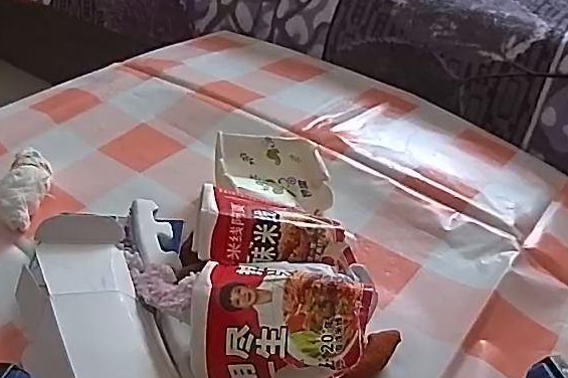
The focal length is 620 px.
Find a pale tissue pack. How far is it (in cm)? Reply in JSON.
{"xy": [273, 171], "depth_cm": 46.4}
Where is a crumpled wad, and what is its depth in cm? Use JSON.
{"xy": [22, 189], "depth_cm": 42.6}
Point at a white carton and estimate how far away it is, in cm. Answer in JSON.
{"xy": [108, 375], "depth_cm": 26.6}
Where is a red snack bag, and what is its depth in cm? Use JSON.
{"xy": [284, 345], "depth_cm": 28.0}
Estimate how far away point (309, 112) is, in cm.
57.4
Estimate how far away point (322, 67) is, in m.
0.688
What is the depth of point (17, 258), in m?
0.402
